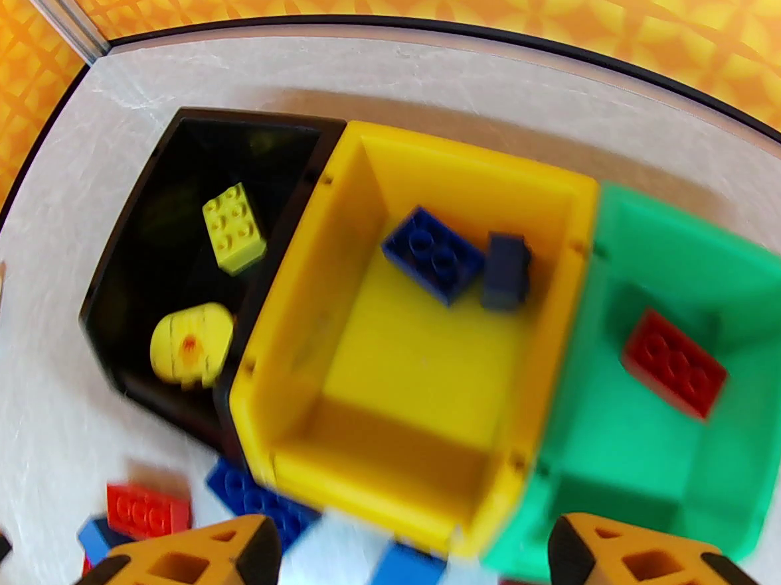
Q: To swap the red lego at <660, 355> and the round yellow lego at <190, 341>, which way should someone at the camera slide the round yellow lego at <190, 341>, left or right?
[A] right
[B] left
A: A
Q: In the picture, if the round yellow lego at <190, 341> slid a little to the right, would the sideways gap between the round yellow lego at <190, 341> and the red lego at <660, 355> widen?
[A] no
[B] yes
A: A
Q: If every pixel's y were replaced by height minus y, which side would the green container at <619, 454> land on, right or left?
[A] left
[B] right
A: B
